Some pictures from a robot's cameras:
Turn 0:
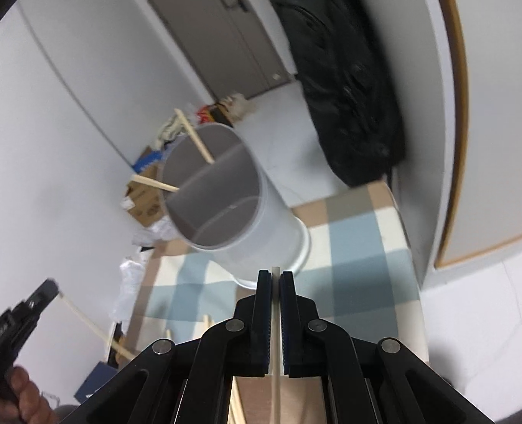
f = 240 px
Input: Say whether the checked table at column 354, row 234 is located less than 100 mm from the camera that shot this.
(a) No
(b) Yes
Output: a
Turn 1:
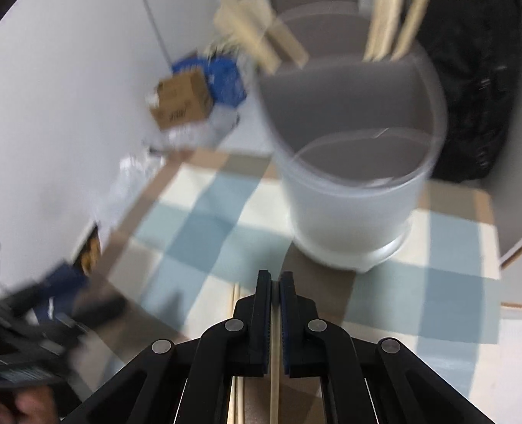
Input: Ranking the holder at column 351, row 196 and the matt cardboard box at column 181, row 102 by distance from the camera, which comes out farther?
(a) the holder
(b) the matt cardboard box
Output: b
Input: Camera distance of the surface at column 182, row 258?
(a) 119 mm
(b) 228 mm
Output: b
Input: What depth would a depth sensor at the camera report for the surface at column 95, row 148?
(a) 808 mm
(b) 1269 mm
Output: a
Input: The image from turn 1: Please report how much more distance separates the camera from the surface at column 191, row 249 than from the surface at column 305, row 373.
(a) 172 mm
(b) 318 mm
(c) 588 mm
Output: a
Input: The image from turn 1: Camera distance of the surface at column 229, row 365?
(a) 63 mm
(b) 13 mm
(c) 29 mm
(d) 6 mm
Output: a
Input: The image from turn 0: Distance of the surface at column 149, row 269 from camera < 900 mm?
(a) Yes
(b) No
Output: a
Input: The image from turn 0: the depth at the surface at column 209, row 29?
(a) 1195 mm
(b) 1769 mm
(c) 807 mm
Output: b
